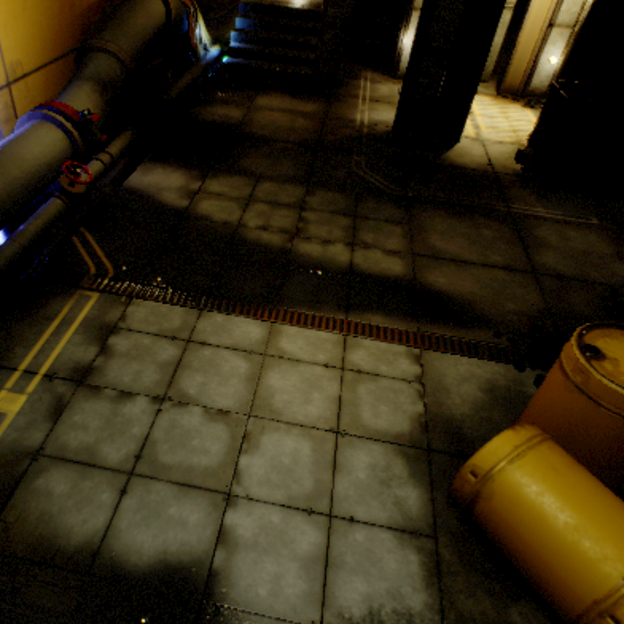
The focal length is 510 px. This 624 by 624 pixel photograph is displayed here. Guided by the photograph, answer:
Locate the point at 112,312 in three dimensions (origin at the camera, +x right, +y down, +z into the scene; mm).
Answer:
(-2043, 10, 4982)

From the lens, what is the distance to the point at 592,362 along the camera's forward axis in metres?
3.60

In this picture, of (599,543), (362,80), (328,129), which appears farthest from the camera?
(362,80)

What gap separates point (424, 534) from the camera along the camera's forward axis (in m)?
3.71

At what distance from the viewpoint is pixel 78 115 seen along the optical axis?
6812mm

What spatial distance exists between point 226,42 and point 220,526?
12292 mm

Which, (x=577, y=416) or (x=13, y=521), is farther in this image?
(x=577, y=416)

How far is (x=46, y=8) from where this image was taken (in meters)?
7.66

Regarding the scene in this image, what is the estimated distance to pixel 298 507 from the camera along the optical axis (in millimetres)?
3699

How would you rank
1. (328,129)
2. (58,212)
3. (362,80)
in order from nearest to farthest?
(58,212) → (328,129) → (362,80)

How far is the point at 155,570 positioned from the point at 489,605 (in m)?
2.17

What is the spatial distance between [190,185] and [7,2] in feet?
11.5

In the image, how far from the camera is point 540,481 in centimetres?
329

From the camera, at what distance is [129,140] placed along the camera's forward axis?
763cm

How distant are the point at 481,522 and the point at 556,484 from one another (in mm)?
539

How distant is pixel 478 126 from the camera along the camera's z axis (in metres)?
10.7

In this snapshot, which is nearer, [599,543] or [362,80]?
[599,543]

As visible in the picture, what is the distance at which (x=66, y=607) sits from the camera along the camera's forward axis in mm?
2930

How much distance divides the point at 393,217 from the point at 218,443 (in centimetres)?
448

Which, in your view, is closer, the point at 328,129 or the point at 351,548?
the point at 351,548

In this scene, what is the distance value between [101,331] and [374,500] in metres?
2.93

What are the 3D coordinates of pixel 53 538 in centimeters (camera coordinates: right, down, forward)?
(-174, 152, 322)

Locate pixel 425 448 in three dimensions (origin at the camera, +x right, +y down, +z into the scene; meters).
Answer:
(0.91, 1.12, 4.30)
